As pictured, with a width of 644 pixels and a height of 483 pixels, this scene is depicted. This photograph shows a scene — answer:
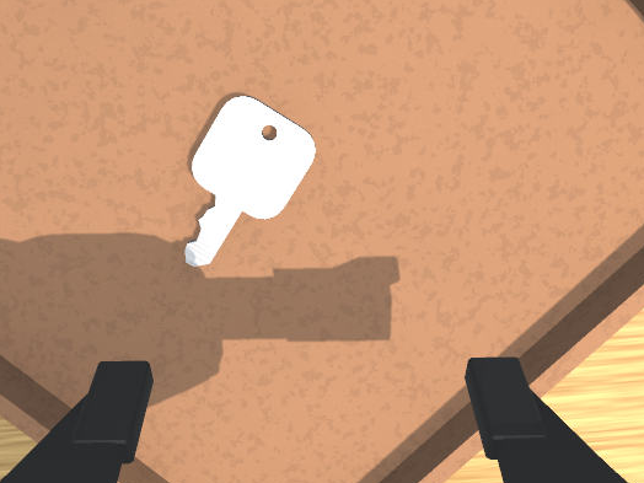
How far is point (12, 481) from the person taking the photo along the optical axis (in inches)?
4.28

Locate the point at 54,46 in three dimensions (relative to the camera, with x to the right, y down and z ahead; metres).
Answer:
(-0.067, -0.049, 0.155)

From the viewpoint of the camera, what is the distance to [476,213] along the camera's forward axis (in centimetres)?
17.1

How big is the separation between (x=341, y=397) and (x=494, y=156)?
82 mm

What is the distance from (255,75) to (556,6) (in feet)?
0.255

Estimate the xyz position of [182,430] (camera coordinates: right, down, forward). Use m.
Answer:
(-0.041, 0.056, 0.187)

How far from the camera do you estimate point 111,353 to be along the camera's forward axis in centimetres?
17.9

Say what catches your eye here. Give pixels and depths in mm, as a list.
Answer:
- key [246,170]: 162 mm
- tray [400,235]: 172 mm

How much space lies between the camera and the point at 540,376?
0.171 m

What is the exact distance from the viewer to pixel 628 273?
17.2 centimetres

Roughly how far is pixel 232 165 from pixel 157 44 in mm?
35

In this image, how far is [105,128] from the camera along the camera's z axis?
0.161 metres

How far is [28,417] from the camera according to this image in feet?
0.557

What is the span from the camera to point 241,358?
181mm

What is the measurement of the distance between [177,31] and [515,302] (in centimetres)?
11.7
